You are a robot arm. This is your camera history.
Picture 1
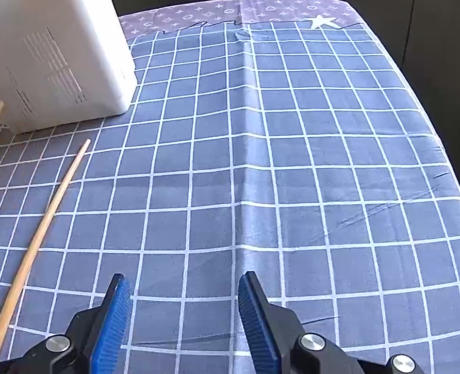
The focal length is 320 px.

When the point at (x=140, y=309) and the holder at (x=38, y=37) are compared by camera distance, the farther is the holder at (x=38, y=37).
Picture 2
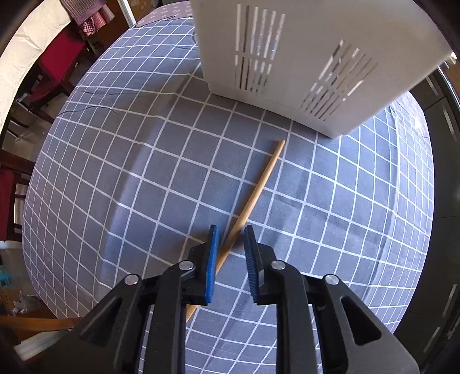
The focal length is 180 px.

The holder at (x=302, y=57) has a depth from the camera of 7.3 centimeters.
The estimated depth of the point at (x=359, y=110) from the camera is 8.8 centimeters.
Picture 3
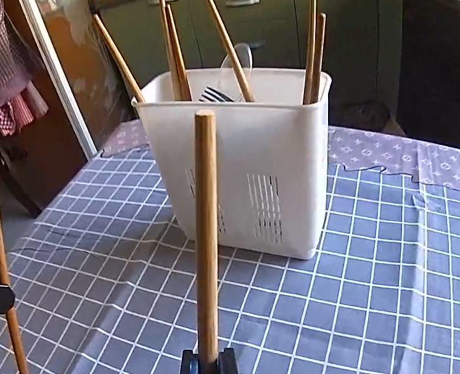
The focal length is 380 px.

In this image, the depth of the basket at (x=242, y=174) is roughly 29.5 centimeters.
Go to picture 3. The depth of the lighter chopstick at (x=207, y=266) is 10.7 centimeters.
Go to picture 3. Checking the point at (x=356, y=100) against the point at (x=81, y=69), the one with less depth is the point at (x=81, y=69).
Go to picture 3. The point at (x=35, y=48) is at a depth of 113.6 centimeters.
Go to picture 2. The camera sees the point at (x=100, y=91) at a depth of 15.3 centimeters.
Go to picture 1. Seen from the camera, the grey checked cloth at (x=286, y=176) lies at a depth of 19.5 centimeters.
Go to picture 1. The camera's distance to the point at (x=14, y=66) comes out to 19.3 centimeters.
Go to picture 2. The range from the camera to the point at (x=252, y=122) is 14.4 centimeters.
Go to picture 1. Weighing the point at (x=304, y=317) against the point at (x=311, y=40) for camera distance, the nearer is the point at (x=304, y=317).
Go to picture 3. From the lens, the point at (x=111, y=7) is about 158.8 centimeters away.
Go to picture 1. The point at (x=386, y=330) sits 13.4 centimeters from the camera.
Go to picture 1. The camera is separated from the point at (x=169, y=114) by 24.3 centimeters.
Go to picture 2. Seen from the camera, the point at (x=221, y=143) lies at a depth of 14.0 centimeters.
